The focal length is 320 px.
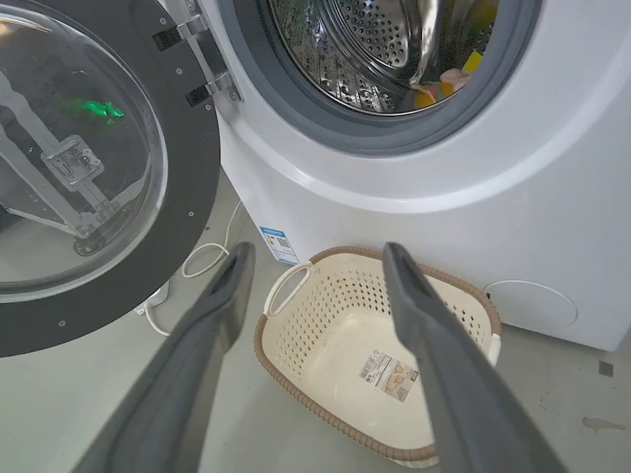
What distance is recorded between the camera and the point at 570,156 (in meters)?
0.28

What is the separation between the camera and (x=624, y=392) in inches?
16.28

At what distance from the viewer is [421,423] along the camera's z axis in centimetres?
45.9

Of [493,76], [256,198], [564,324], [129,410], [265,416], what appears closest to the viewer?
[129,410]

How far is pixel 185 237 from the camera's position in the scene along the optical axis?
473mm

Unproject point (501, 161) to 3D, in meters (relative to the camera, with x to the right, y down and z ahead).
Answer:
(0.195, -0.079, 0.340)

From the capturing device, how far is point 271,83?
16.80 inches

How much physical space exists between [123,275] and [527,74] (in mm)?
505

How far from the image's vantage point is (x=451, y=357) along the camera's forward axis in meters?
0.07

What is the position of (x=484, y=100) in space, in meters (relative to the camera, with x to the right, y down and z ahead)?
(0.163, -0.131, 0.309)

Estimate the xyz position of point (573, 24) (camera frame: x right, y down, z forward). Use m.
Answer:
(0.196, -0.161, 0.236)

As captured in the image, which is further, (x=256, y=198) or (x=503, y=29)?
(x=256, y=198)

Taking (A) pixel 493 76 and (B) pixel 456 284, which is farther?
(B) pixel 456 284

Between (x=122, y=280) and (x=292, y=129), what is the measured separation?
0.32 meters

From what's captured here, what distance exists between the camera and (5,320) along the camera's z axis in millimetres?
341

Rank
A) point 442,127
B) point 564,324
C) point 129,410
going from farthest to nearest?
point 564,324
point 442,127
point 129,410

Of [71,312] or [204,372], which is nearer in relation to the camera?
[204,372]

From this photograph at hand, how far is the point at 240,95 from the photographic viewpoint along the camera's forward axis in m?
0.47

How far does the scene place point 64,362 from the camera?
78.7 cm

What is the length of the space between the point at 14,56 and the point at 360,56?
608mm

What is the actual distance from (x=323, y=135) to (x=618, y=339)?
0.47m

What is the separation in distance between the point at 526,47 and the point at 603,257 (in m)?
0.23

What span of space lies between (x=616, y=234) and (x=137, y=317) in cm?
93.7
